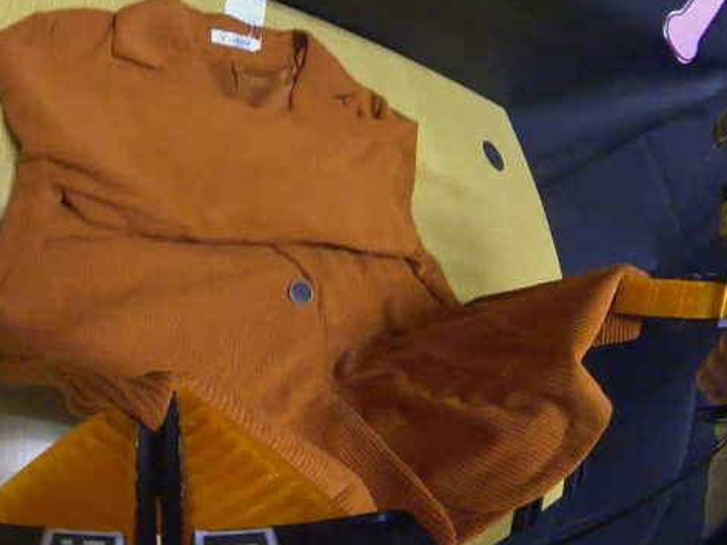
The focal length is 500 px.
**If I drew a straight line from pixel <76, 277> to pixel <97, 36>, how long would it be? (in meters) Format: JSON**
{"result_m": 0.243}

**If I drew a straight line from pixel <335, 414> to pixel <10, 351>, how long would it be? (in meters) Format: JSON**
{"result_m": 0.227}

**If I drew a straight line from pixel <552, 88> to pixel <68, 191>, how long would it be? (in meters) Format: JSON**
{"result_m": 0.763}

**How far off is pixel <421, 199> from whoever took this picture? (in meters) Format: JSON**
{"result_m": 0.560}

**which is nearer, pixel <97, 36> or pixel <76, 277>
Format: JSON**
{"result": "pixel <76, 277>"}

**How much distance separates the camera from pixel <335, 414>? (in meters) Format: JSON**
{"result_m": 0.351}

**In this picture, how far from the camera is pixel <68, 191>? (in meters) Format: JSON**
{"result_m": 0.280}

